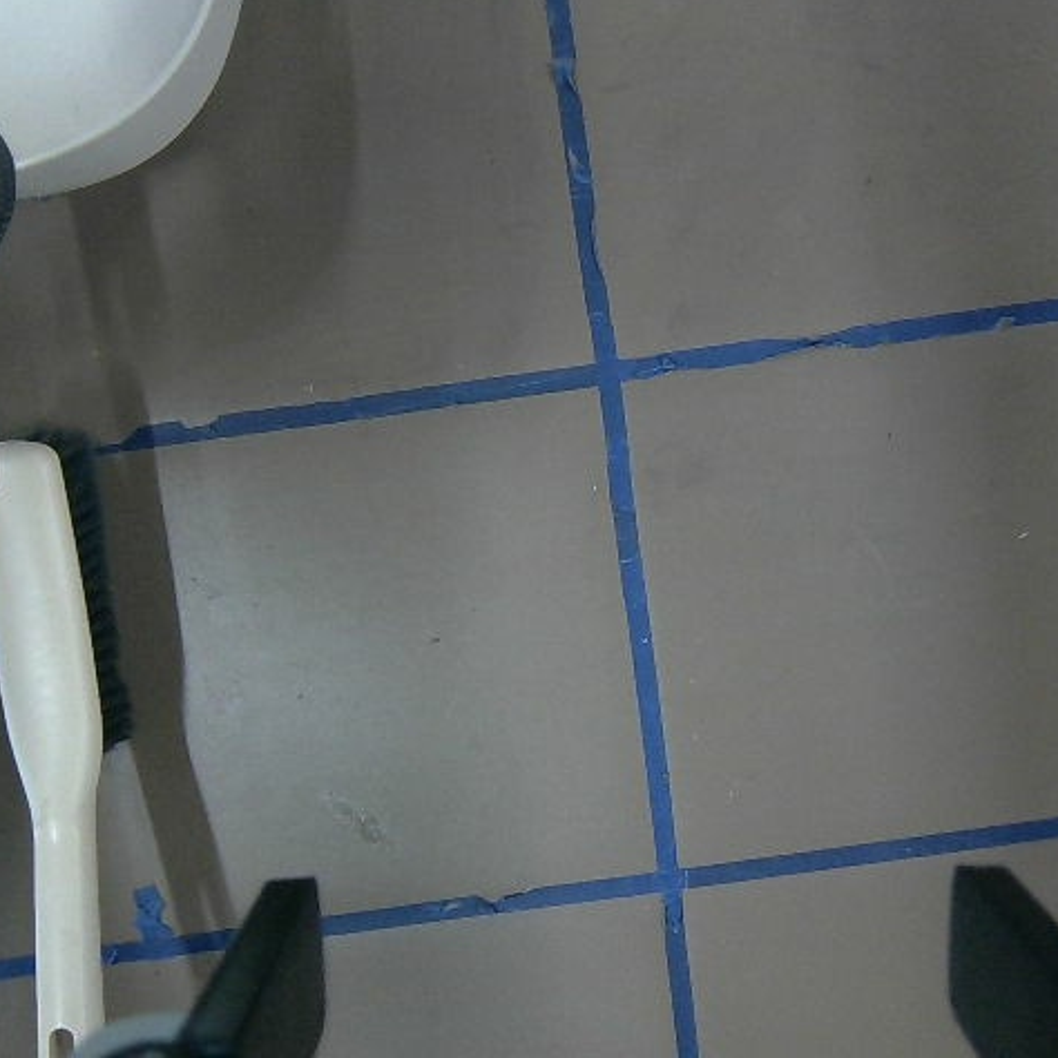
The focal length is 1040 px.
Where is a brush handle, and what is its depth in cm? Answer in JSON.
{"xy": [27, 565], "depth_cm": 41.7}
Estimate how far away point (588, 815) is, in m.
0.486
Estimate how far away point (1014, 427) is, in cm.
46.5
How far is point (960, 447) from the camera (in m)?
0.466
